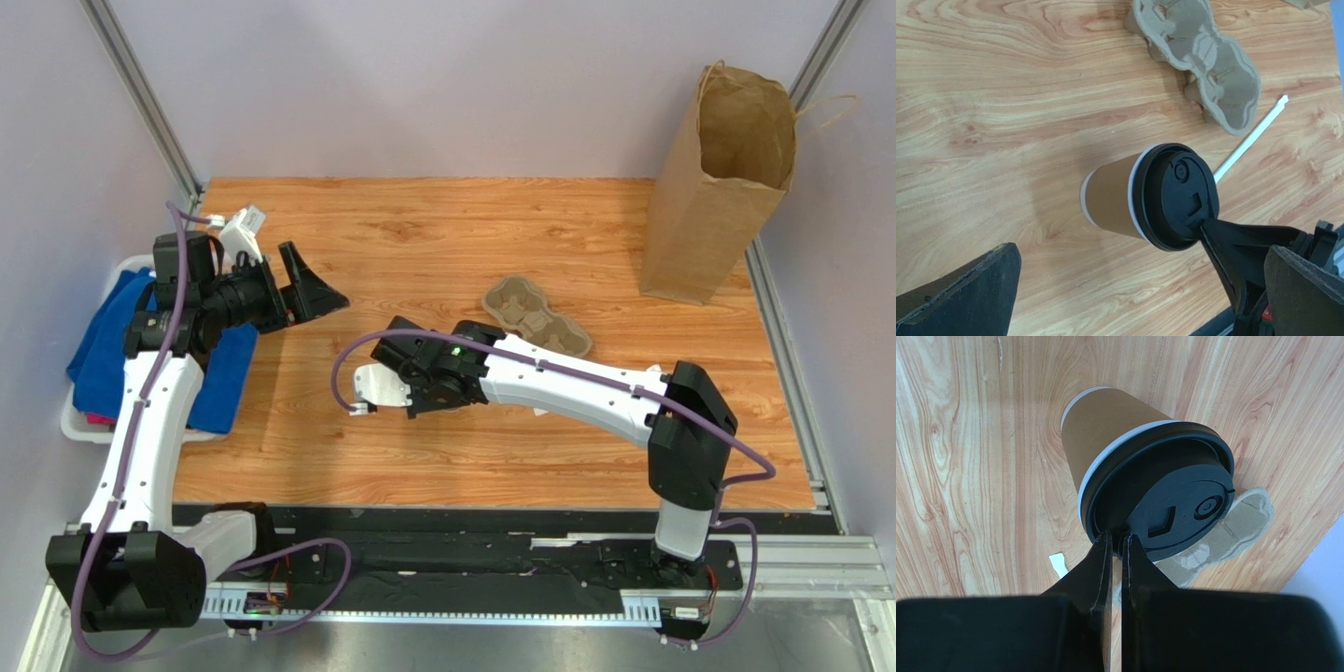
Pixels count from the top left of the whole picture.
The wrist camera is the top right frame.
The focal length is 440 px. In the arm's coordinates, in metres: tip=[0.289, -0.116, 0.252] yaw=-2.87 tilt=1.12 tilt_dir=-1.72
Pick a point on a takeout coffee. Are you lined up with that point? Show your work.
Takeout coffee: at (1116, 194)
Going straight down, the gripper lands at: (939, 244)
Gap right in the image ≈ 0.119 m
Gap up in the image ≈ 0.042 m
Image right, in the arm's axes = (cos(yaw), sin(yaw)) = (cos(-2.87), sin(-2.87)) = (-0.963, -0.268)
Image up, in the arm's axes = (-sin(yaw), cos(yaw)) = (0.268, -0.963)
Move = gap right × image right + gap up × image up = 0.119 × (-0.963, -0.268) + 0.042 × (0.268, -0.963) = (-0.103, -0.072) m
Goal = tip + move = (0.289, -0.116) + (-0.103, -0.072) = (0.186, -0.188) m
Length of the move = √((-0.103)² + (-0.072)²) = 0.126 m
Lined up (within 0.02 m)? 0.126 ≥ 0.02, so no
